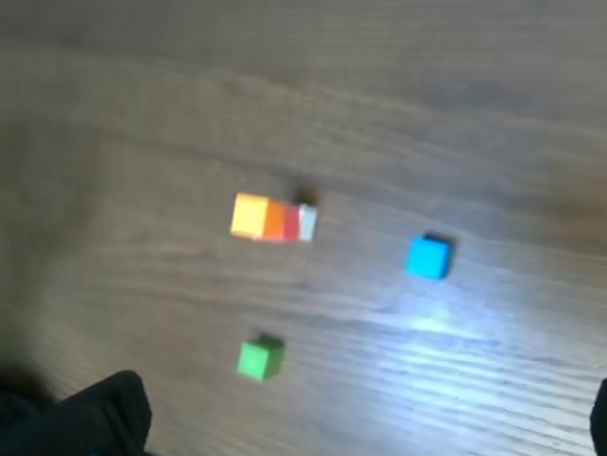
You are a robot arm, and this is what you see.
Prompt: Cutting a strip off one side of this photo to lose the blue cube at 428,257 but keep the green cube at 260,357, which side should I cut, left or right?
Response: right

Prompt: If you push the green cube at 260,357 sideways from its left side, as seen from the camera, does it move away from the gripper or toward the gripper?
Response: toward the gripper

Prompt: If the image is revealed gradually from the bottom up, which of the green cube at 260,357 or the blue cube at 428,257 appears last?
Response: the blue cube

